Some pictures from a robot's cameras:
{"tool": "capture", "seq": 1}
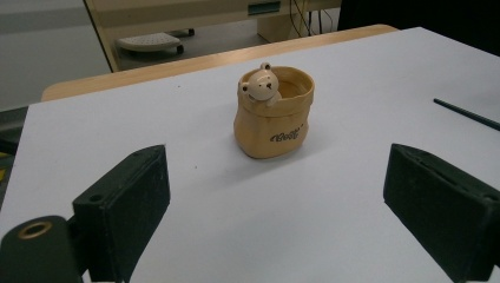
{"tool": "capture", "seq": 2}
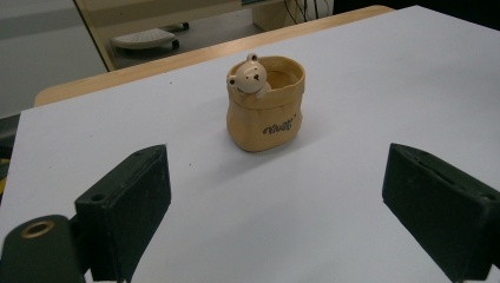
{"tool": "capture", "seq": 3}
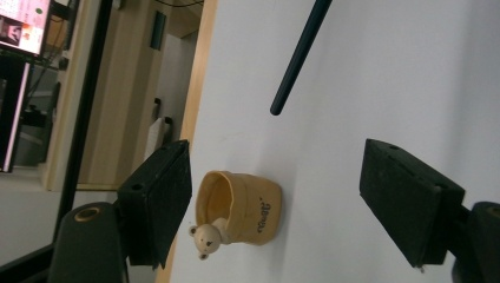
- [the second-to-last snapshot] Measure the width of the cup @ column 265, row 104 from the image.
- 7 centimetres.
